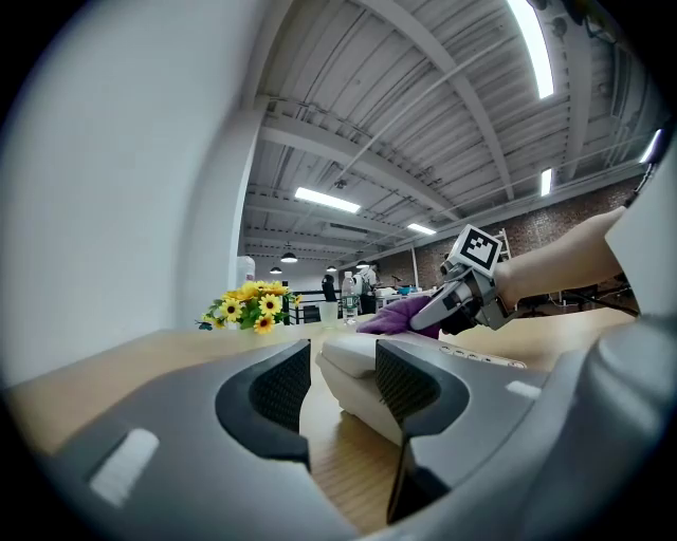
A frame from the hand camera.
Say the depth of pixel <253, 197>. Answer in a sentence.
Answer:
From where the picture was taken, pixel <253, 197> is about 313 cm away.
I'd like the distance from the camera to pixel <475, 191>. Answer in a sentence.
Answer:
In camera coordinates, pixel <475, 191> has a depth of 302 cm.
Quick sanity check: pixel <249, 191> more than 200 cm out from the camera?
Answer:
yes
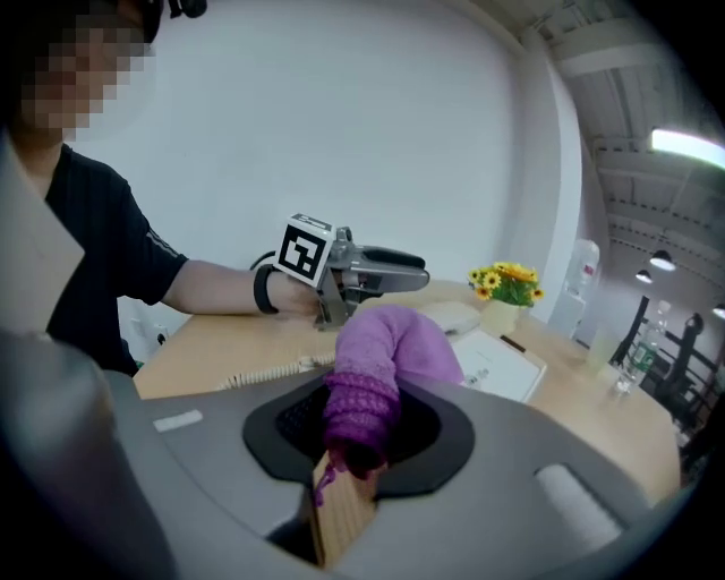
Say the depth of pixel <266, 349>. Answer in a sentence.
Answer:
From where the picture was taken, pixel <266, 349> is about 21 cm away.
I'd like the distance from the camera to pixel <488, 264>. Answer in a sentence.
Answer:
In camera coordinates, pixel <488, 264> has a depth of 87 cm.
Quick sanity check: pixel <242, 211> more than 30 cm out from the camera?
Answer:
yes
